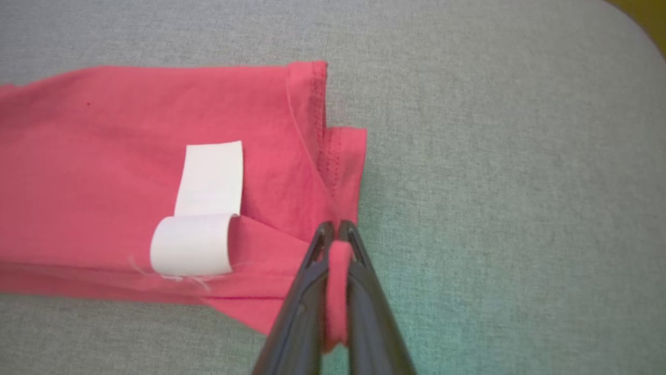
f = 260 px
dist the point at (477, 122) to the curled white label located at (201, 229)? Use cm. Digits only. 16.2
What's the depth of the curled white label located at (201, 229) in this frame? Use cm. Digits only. 10.1
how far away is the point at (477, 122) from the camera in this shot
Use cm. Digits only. 16.0
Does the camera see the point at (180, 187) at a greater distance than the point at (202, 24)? no
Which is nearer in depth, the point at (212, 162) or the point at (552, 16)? point at (212, 162)
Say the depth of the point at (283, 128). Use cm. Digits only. 13.2
